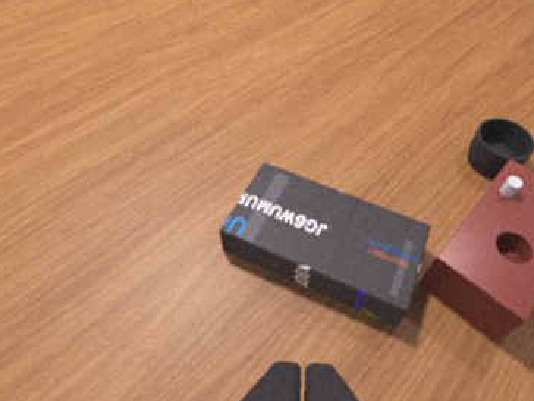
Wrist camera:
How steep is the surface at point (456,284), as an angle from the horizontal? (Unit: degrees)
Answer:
90
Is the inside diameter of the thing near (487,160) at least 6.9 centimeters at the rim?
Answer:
No
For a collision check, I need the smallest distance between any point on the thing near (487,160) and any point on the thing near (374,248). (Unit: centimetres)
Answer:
7.2
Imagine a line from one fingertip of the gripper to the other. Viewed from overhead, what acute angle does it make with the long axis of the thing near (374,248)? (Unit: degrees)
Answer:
21
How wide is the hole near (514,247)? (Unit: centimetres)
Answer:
1.8
